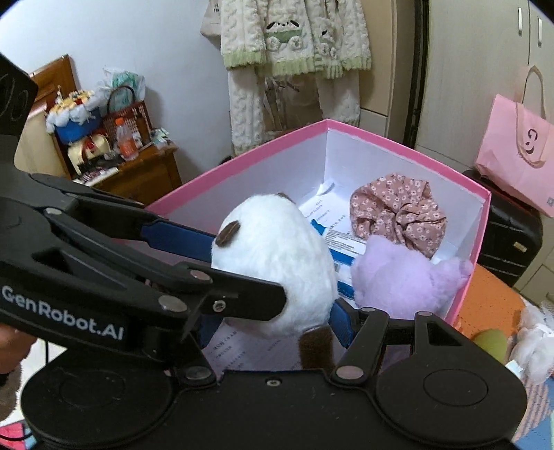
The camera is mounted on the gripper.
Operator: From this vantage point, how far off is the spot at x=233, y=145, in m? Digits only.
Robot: 0.903
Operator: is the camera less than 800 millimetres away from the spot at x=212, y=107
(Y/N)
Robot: N.
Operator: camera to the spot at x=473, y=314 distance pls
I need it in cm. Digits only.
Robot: 21.0
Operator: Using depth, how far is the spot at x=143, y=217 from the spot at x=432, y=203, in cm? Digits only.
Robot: 24.4
